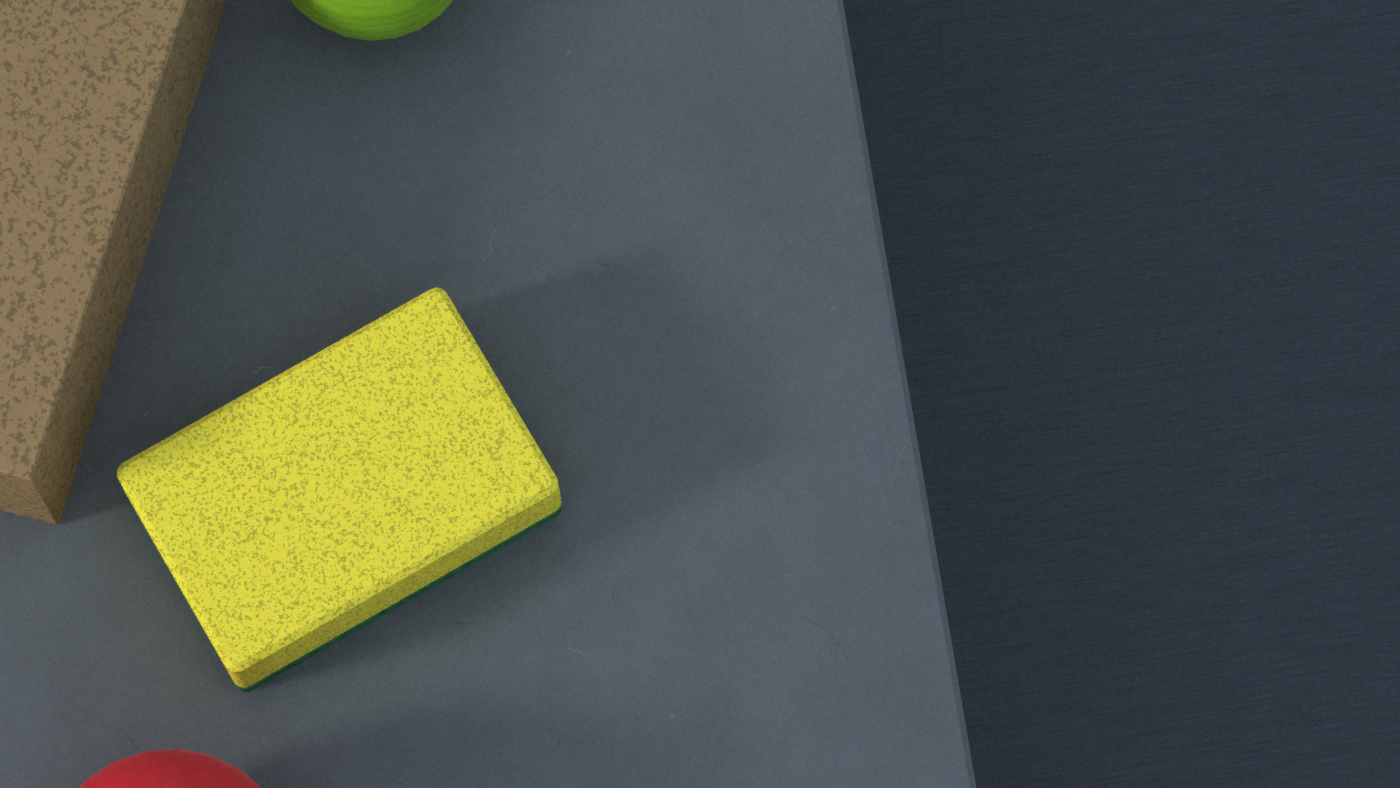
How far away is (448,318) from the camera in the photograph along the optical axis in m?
1.565

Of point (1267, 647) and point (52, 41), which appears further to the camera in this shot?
point (1267, 647)

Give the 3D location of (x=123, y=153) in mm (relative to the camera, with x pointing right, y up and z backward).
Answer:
(-172, 72, -1551)

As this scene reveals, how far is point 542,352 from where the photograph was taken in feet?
5.237

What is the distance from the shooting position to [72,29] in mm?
1561

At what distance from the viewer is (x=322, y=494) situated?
61.09 inches

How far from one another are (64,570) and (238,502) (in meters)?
0.067

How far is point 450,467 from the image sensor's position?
1553mm

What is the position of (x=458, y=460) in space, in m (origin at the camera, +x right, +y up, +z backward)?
(-0.072, -0.020, -1.554)

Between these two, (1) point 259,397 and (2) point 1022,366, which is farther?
(2) point 1022,366

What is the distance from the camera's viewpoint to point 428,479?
155.2 cm

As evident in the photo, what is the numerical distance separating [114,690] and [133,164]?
0.523ft

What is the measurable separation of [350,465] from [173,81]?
0.427 feet

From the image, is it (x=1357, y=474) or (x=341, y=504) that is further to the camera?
(x=1357, y=474)

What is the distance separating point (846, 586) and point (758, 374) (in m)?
0.072

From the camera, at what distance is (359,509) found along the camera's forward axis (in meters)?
1.550

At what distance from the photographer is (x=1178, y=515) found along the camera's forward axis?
2262mm
